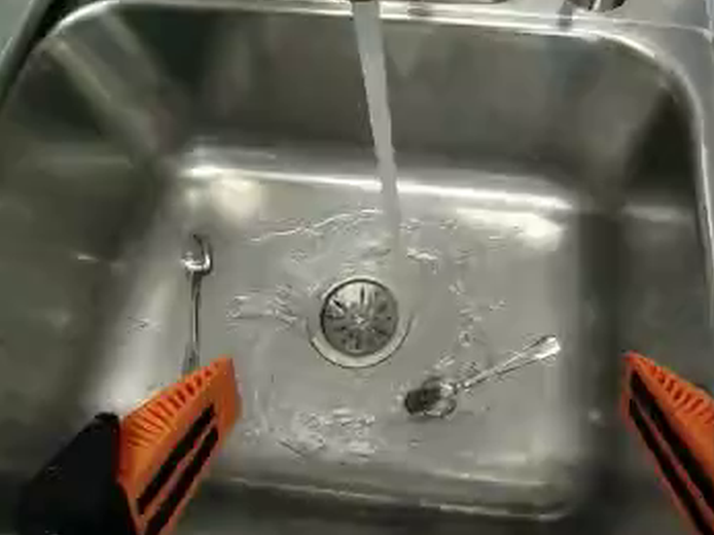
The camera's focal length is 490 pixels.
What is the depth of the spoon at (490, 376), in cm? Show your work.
True size ≈ 16.5 cm
Endpoints: (406, 407), (557, 353)
Size in the image = √((557 − 406)² + (407 − 353)²) = 160 px
Depth = focal length × true size ÷ size in the image = 490 × 16.5 ÷ 160 = 50.5 cm
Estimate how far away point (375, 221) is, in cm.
56.0
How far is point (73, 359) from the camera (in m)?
0.47
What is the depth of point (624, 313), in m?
0.43
